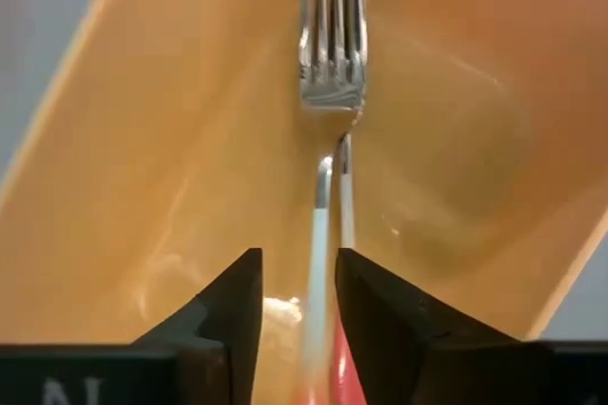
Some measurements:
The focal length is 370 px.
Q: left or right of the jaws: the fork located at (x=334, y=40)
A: My answer: right.
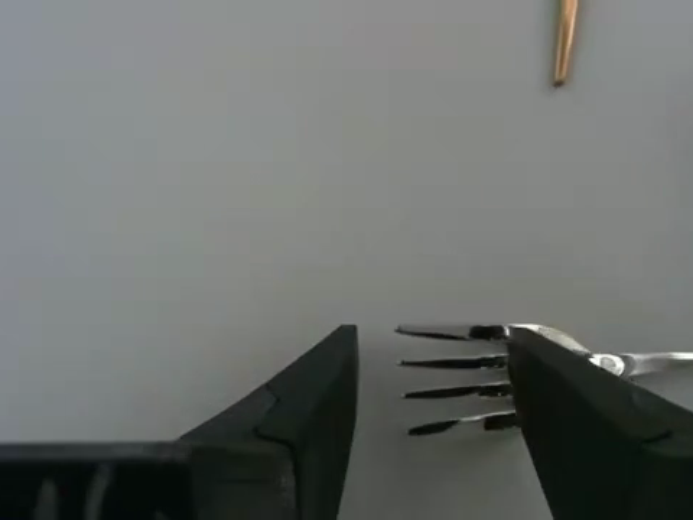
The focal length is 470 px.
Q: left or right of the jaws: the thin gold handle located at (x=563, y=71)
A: My answer: right.
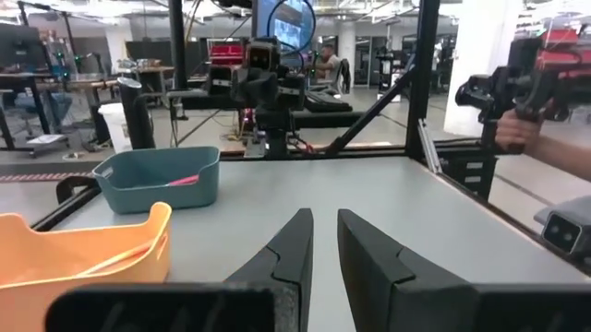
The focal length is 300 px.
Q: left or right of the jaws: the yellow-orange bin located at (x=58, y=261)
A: My answer: left.
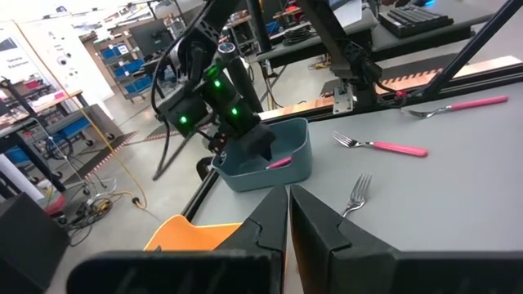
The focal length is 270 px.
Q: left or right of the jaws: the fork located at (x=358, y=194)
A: My answer: right.
